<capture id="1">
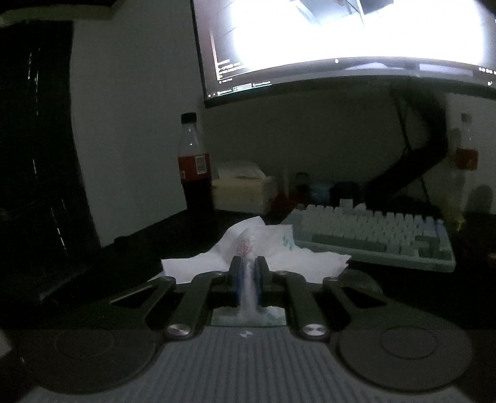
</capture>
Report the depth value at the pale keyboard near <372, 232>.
From the viewpoint of this photo, the pale keyboard near <372, 232> is 327 mm away.
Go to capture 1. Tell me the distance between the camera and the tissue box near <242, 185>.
The distance from the camera to the tissue box near <242, 185> comes out to 532 mm.
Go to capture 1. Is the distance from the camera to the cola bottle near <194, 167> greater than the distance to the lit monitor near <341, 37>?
yes
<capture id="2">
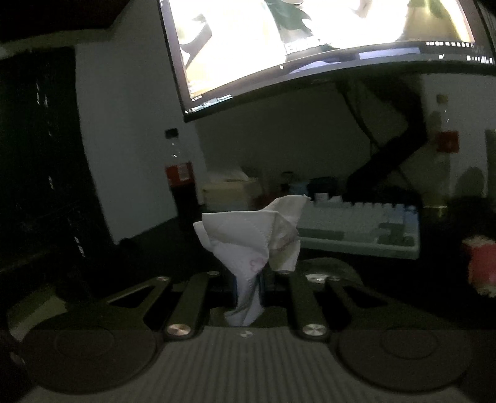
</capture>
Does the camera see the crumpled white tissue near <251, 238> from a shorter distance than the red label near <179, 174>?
yes
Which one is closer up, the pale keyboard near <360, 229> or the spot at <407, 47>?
Between the pale keyboard near <360, 229> and the spot at <407, 47>, the one that comes first in depth is the spot at <407, 47>.
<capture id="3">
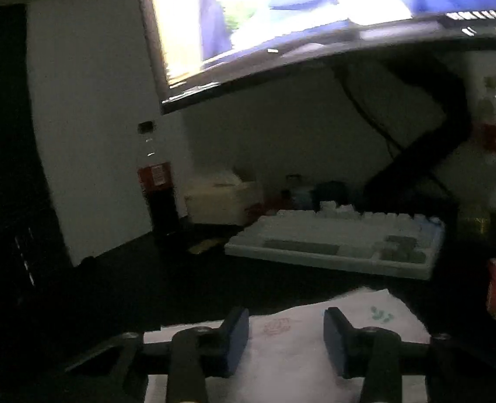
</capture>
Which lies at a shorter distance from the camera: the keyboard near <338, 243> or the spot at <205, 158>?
Of the keyboard near <338, 243> and the spot at <205, 158>, nearest the camera position is the keyboard near <338, 243>.
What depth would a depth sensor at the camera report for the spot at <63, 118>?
The spot at <63, 118> appears at a camera distance of 1208 mm.
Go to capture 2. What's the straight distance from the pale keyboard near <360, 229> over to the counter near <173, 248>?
The distance of the pale keyboard near <360, 229> from the counter near <173, 248> is about 351 mm.
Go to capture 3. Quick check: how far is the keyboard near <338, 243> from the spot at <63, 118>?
distance from the keyboard near <338, 243> to the spot at <63, 118> is roughly 1285 mm
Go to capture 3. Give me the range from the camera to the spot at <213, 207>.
As far as I can tell, the spot at <213, 207> is 680 mm from the camera.
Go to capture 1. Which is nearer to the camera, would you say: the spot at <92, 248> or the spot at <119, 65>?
Looking at the spot at <92, 248> and the spot at <119, 65>, the camera sits closer to the spot at <119, 65>.
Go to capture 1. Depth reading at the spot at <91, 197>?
Seen from the camera, the spot at <91, 197> lies at a depth of 1011 mm.
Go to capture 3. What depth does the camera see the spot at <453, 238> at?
From where the picture was taken, the spot at <453, 238> is about 397 mm away.
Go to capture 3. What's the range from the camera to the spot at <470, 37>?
The image puts the spot at <470, 37> at a depth of 253 mm.
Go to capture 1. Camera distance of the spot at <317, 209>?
The camera is separated from the spot at <317, 209> by 432 mm.
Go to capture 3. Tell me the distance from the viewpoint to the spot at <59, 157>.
The camera sees the spot at <59, 157> at a depth of 1213 mm.
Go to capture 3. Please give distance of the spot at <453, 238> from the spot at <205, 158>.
The spot at <453, 238> and the spot at <205, 158> are 663 mm apart.
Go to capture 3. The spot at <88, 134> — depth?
Looking through the camera, the spot at <88, 134> is about 1251 mm away.
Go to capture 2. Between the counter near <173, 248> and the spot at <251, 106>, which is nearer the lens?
Between the spot at <251, 106> and the counter near <173, 248>, the one more in the foreground is the counter near <173, 248>.
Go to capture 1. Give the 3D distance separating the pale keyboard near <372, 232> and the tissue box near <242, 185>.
The tissue box near <242, 185> lies at a distance from the pale keyboard near <372, 232> of about 306 mm.
